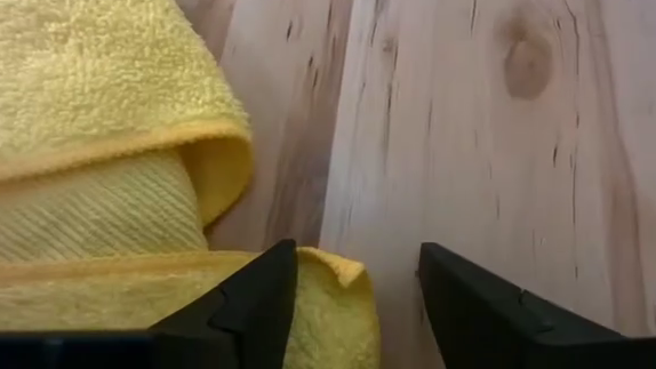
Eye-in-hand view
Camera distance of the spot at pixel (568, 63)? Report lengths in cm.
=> ~12.9 cm
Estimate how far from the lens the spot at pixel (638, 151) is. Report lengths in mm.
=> ~120 mm
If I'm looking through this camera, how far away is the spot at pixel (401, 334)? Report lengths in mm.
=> ~104 mm
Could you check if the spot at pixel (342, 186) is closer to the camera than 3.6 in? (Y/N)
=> N
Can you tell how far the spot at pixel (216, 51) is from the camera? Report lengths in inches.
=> ~5.2 in
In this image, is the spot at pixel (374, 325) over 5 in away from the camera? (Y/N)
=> N
